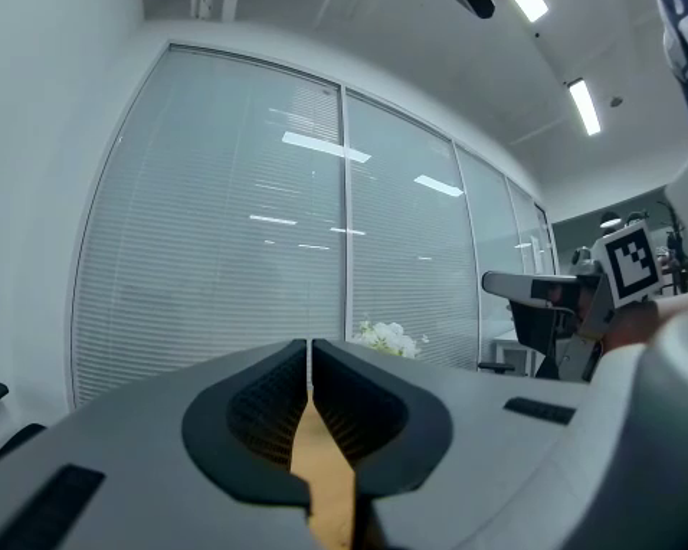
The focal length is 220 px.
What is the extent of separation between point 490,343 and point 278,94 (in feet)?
7.19

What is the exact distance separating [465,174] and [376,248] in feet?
4.09

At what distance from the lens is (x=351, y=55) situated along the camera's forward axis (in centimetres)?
113.8

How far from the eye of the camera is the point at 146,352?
0.57 meters

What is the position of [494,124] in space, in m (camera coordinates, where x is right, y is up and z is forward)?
(2.179, 1.951, 2.326)

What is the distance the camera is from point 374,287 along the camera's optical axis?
103.9 cm

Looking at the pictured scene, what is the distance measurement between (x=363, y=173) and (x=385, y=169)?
0.17m

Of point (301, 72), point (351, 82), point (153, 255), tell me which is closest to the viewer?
point (153, 255)

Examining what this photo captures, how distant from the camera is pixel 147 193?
0.57 meters

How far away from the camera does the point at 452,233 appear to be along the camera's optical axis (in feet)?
4.60

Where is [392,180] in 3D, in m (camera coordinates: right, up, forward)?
(0.287, 0.527, 1.163)

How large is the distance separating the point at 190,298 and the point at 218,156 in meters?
0.58

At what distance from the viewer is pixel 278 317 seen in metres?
0.82

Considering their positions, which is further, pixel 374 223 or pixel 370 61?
pixel 370 61

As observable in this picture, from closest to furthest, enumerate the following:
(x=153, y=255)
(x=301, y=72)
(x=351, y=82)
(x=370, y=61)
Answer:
1. (x=153, y=255)
2. (x=301, y=72)
3. (x=351, y=82)
4. (x=370, y=61)

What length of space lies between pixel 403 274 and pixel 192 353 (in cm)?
101.0

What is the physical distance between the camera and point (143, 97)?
51.1 cm

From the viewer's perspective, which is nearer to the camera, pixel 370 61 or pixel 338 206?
pixel 338 206

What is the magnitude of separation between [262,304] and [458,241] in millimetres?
1307

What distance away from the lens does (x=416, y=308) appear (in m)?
1.17

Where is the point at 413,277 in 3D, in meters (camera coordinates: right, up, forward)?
(0.375, -0.016, 1.175)

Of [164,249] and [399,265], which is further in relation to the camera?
[399,265]

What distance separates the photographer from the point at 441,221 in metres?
1.35
